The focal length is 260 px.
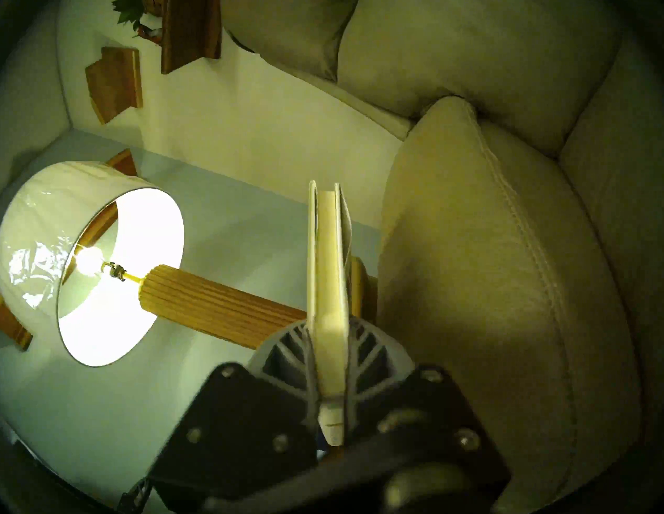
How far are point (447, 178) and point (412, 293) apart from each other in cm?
10.5

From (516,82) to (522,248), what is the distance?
28.9 cm

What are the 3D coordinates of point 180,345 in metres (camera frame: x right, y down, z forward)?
(-0.514, 0.303, 0.812)

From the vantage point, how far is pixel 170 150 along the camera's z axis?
1265 millimetres

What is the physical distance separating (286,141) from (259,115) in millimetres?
158

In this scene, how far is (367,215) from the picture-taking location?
1.352m

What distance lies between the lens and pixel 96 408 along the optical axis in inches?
23.98

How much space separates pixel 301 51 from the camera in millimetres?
406

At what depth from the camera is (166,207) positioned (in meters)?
0.650

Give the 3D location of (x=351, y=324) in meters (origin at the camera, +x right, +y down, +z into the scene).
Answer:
(0.009, 0.032, 0.120)

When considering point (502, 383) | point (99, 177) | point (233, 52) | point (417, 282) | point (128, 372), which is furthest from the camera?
point (233, 52)

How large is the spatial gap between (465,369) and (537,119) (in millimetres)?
362

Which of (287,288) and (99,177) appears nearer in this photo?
(99,177)

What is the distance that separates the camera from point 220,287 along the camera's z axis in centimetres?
57.0

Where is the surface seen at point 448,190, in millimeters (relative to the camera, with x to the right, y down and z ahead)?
(97, -55, 205)

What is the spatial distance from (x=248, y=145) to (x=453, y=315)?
1255 millimetres

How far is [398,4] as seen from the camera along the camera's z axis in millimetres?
269

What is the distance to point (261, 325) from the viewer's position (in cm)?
54.6

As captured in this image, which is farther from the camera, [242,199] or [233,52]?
[242,199]

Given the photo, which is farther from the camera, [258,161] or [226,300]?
[258,161]

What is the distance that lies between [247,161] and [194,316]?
3.109ft

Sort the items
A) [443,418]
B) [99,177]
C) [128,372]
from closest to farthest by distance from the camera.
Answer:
1. [443,418]
2. [99,177]
3. [128,372]

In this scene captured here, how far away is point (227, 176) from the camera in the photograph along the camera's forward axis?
4.377 ft
